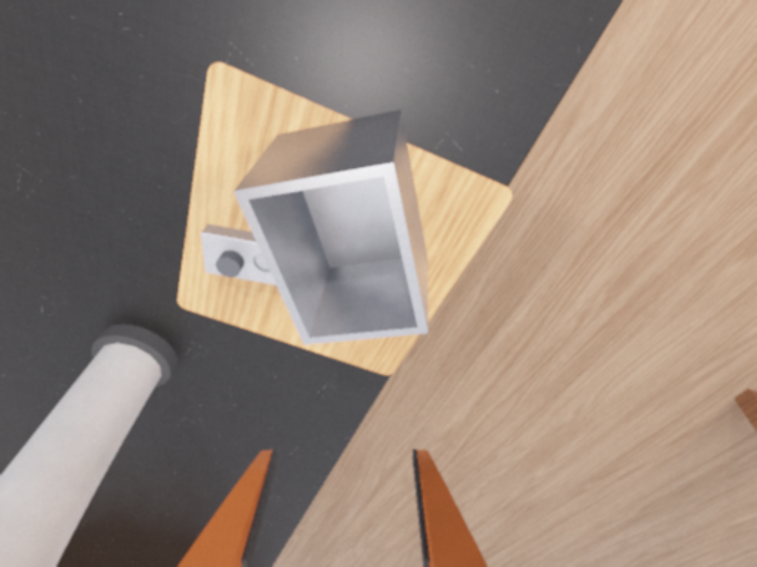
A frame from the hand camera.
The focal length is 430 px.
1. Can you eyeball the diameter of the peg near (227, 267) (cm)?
2.2 cm
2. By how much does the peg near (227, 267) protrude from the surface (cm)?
1.2 cm
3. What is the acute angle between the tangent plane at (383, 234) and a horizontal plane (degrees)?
0 deg
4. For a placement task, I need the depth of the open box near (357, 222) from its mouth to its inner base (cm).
9.1 cm
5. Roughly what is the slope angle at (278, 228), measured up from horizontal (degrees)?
90 deg
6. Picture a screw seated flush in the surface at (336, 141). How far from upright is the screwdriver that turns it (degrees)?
90 deg
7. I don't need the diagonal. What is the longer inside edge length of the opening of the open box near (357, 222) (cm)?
11.9 cm
